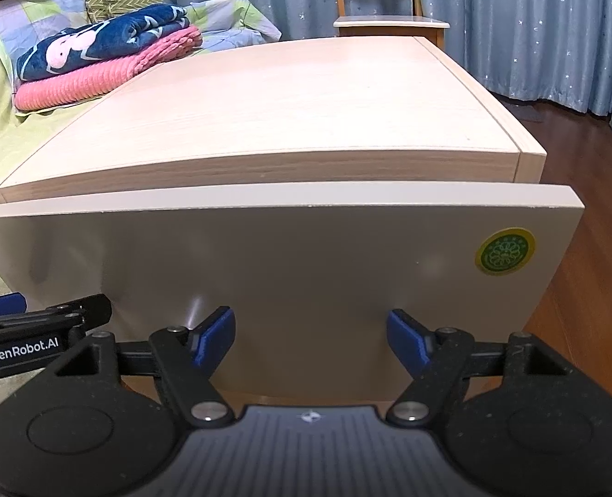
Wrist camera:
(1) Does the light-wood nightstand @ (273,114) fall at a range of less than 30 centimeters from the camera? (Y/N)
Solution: Y
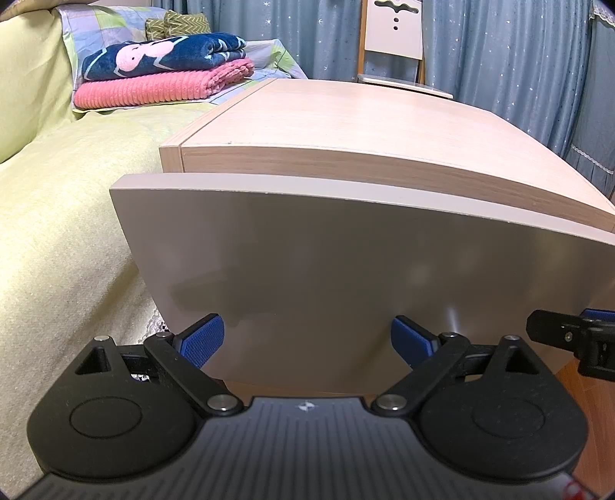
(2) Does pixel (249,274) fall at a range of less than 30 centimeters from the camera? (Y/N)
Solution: Y
